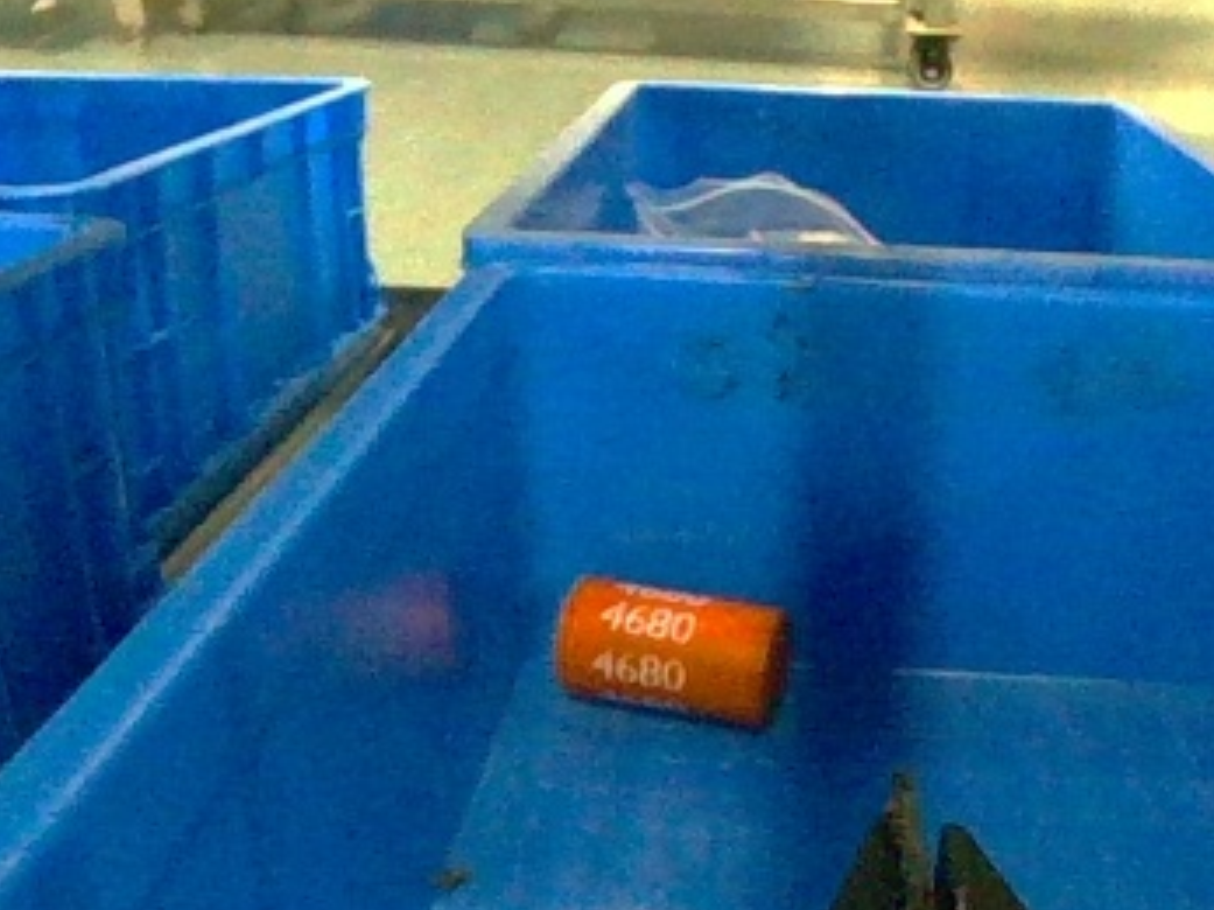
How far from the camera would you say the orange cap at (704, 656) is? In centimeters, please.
50.2 cm.
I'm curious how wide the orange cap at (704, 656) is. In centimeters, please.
4.2 cm.
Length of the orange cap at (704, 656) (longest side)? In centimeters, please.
8.3 cm.
